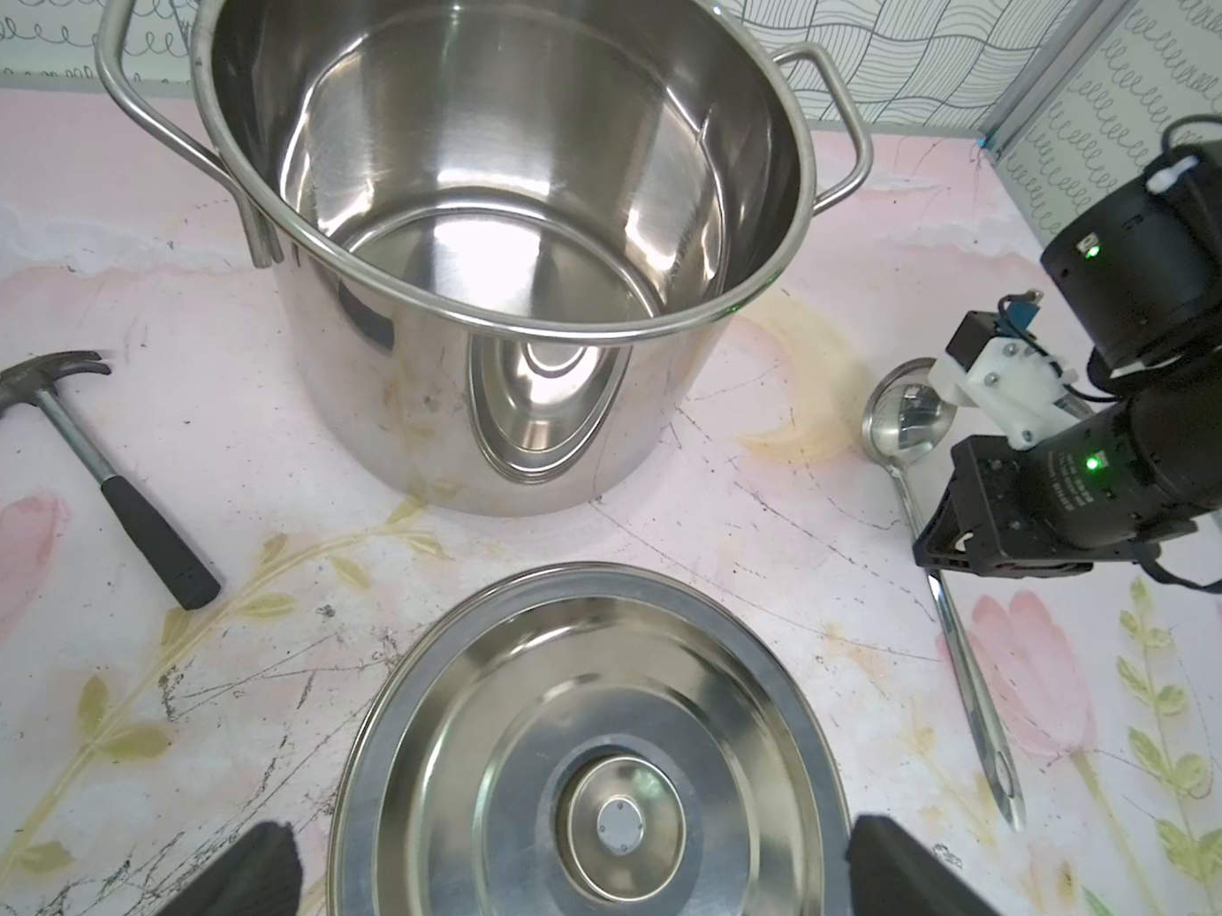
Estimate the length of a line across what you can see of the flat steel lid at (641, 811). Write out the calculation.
True size ≈ 26.4 cm
Endpoints: (337, 811), (844, 811)
Size in pixels = 844 - 337 = 507 px
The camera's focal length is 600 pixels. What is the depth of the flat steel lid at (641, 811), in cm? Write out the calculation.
Depth = focal length · true size / size in pixels = 600 · 26.4 / 507 = 31.2 cm
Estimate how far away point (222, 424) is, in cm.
34.8
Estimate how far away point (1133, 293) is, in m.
0.243
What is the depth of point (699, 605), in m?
0.358
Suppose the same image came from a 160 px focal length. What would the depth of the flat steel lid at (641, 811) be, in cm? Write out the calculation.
Depth = focal length · true size / size in pixels = 160 · 26.4 / 507 = 8.3 cm
